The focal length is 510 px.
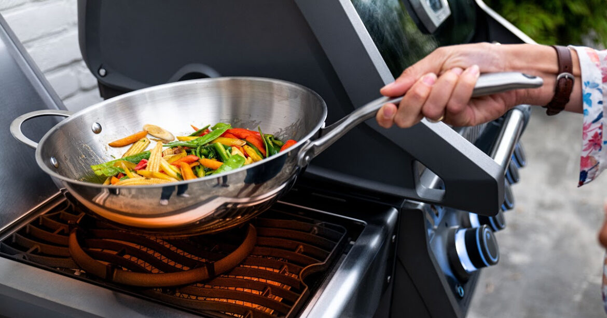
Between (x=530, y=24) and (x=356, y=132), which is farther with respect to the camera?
(x=530, y=24)

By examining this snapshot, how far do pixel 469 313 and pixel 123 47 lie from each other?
5.12 feet

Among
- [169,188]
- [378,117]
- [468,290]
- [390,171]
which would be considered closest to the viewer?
[169,188]

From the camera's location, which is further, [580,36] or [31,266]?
[580,36]

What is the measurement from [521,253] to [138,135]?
1911 mm

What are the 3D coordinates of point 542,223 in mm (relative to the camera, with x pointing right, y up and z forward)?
(1134, -304, 2439)

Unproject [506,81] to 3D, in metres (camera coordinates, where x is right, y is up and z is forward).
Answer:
(0.24, 0.09, 0.62)

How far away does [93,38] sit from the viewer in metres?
1.01

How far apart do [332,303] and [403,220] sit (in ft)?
0.84

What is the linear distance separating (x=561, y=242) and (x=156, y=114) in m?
2.06

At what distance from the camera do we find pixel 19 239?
78 centimetres

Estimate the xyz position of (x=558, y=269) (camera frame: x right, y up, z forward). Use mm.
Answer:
(1061, -459, 2139)

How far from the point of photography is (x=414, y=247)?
0.85 m

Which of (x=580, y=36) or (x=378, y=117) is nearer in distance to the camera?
(x=378, y=117)

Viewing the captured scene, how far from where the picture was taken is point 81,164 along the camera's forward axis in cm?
78

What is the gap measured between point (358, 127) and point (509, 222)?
6.30ft

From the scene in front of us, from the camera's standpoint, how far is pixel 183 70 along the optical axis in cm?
93

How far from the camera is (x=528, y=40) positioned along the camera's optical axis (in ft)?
3.89

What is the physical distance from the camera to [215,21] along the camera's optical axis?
0.86 m

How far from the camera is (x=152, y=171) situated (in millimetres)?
702

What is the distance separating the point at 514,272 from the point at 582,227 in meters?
0.53

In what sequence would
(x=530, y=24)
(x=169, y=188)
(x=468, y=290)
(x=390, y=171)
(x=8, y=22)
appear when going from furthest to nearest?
(x=530, y=24), (x=8, y=22), (x=468, y=290), (x=390, y=171), (x=169, y=188)

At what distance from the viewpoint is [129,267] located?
709 millimetres
